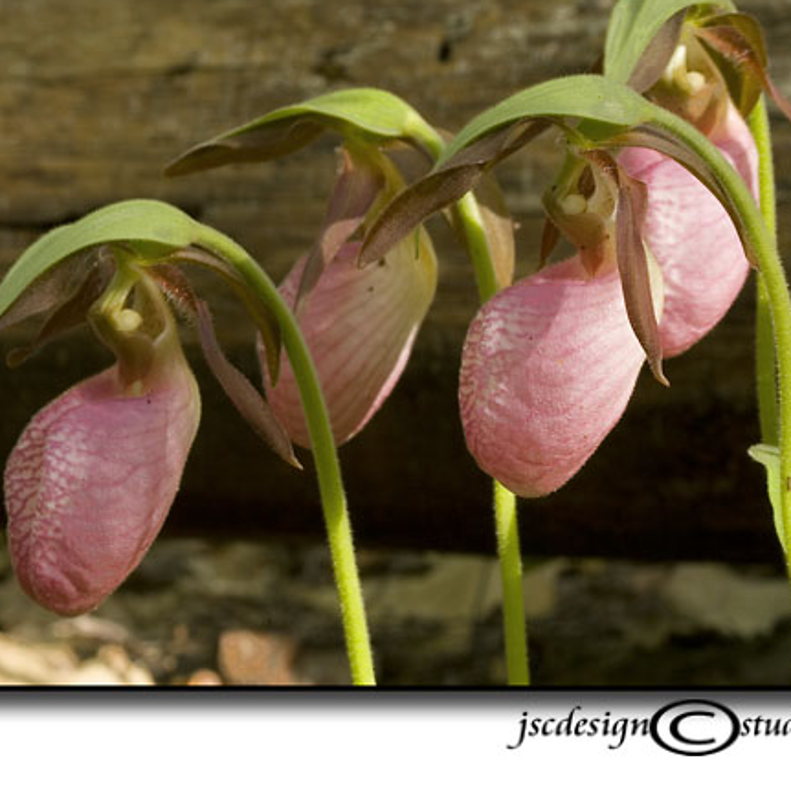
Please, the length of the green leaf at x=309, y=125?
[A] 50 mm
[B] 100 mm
[A] 50 mm
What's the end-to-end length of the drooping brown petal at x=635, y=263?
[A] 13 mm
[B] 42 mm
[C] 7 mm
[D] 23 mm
[B] 42 mm
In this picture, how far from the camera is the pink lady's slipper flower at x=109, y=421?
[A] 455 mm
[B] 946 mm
[A] 455 mm
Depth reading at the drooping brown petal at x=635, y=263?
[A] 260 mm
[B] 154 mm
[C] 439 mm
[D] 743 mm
[C] 439 mm
